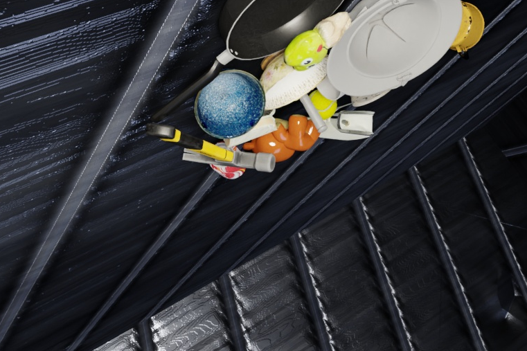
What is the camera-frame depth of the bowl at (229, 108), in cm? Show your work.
Edges: (194, 103), (265, 103)
True size across the line of sight ≈ 11.2 cm
Apparent size = 265 - 194 = 71 px
Focal length ≈ 640 px
Depth = focal length × true size / apparent size = 640 × 11.2 / 71 = 101.0 cm
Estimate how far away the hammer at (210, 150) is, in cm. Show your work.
Edges: (147, 134), (273, 169)
True size across the line of sight ≈ 21.6 cm
Apparent size = √((273 - 147)² + (169 - 134)²) = 131 px
Depth = focal length × true size / apparent size = 640 × 21.6 / 131 = 105.5 cm
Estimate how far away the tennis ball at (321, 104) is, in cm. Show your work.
Edges: (314, 89), (332, 115)
True size across the line of sight ≈ 6.7 cm
Apparent size = √((332 - 314)² + (115 - 89)²) = 32 px
Depth = focal length × true size / apparent size = 640 × 6.7 / 32 = 134.0 cm
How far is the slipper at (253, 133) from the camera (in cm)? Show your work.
Edges: (224, 142), (275, 118)
True size across the line of sight ≈ 10.3 cm
Apparent size = √((275 - 224)² + (142 - 118)²) = 56 px
Depth = focal length × true size / apparent size = 640 × 10.3 / 56 = 117.7 cm
